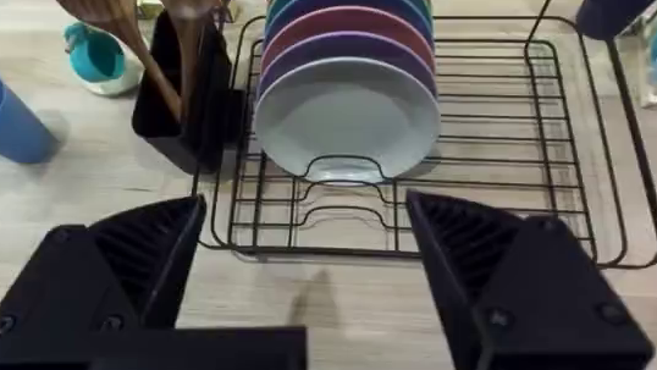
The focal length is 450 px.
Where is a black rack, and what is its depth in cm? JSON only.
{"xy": [540, 128], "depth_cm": 50.9}
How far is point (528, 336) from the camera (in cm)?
10.7
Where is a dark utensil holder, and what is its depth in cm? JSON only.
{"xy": [189, 143], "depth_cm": 41.0}
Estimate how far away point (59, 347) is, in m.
0.107
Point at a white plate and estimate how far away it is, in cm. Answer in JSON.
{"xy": [347, 106], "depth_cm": 42.4}
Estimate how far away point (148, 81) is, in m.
0.430
